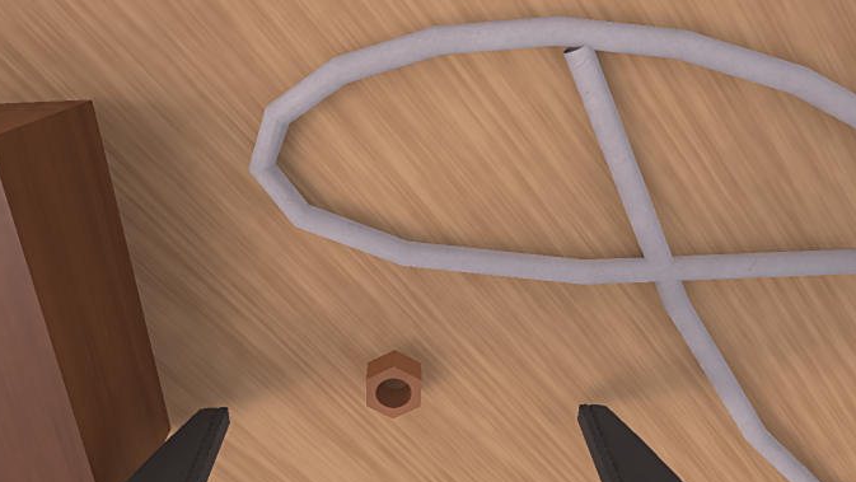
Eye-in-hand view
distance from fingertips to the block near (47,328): 7.8cm
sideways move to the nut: left by 0.3cm
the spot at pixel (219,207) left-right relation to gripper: left
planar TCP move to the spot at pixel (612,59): right by 4.2cm / up by 8.3cm
